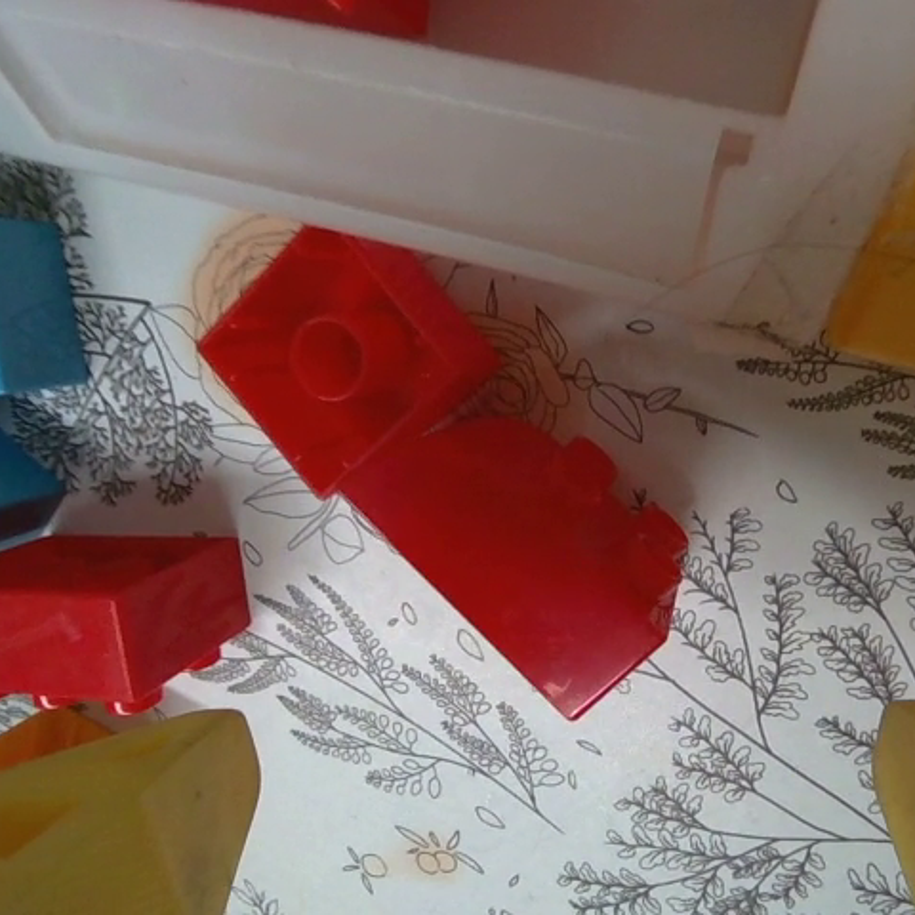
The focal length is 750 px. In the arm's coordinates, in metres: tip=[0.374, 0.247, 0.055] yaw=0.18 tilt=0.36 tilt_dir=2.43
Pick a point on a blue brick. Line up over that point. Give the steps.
Blue brick: at (10, 342)
Going straight down, the gripper lands at: (580, 705)
Error right in the image ≈ -0.108 m
Error up in the image ≈ 0.051 m
Image right, in the arm's axes = (cos(yaw), sin(yaw)) = (cos(0.18), sin(0.18)) = (0.984, 0.179)
Image up, in the arm's axes = (-sin(yaw), cos(yaw)) = (-0.179, 0.984)
Move = error right * image right + error up * image up = -0.108 * (0.984, 0.179) + 0.051 * (-0.179, 0.984) = (-0.115, 0.031) m
Target = tip + move = (0.374, 0.247) + (-0.115, 0.031) = (0.259, 0.278) m
Distance to move = sqrt((-0.115)^2 + 0.031^2) = 0.119 m
Lined up to begin with (within 0.02 m)? 0.119 >= 0.02, so no
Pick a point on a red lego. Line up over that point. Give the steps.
Red lego: at (61, 620)
Going straight down, the gripper lands at: (580, 705)
Error right in the image ≈ -0.087 m
Error up in the image ≈ 0.006 m
Image right, in the arm's axes = (cos(yaw), sin(yaw)) = (cos(0.18), sin(0.18)) = (0.984, 0.179)
Image up, in the arm's axes = (-sin(yaw), cos(yaw)) = (-0.179, 0.984)
Move = error right * image right + error up * image up = -0.087 * (0.984, 0.179) + 0.006 * (-0.179, 0.984) = (-0.087, -0.010) m
Target = tip + move = (0.374, 0.247) + (-0.087, -0.010) = (0.287, 0.237) m
Distance to move = sqrt((-0.087)^2 + (-0.010)^2) = 0.088 m
Lined up to begin with (within 0.02 m)? 0.088 >= 0.02, so no
